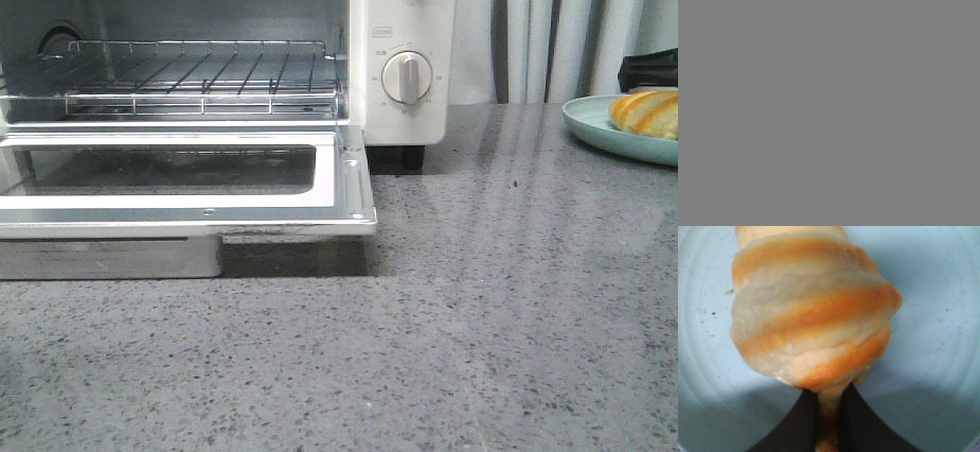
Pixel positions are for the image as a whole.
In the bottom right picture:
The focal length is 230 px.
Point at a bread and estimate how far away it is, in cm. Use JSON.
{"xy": [812, 316], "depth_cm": 8.8}
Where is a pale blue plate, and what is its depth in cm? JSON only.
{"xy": [932, 296], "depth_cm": 14.5}
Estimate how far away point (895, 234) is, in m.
0.152
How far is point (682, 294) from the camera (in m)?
0.138
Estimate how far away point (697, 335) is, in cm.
13.6
